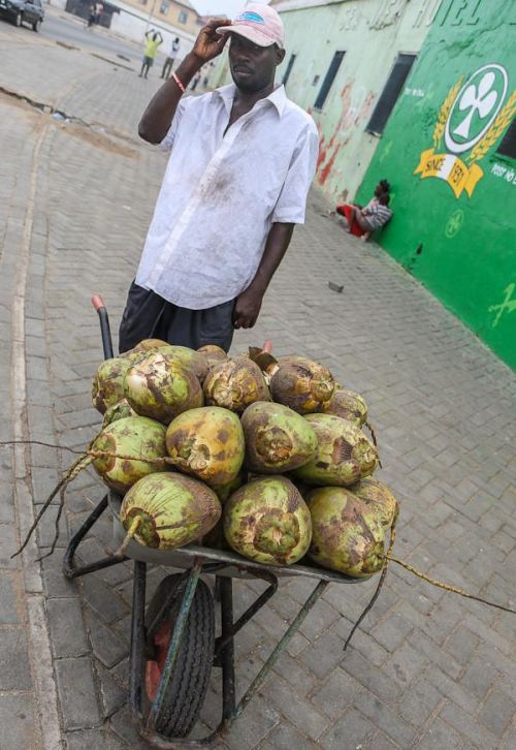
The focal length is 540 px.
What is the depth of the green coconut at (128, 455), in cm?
170.9
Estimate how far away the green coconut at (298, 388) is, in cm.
197.5
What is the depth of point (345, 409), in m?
2.143
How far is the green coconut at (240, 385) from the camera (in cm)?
184.8
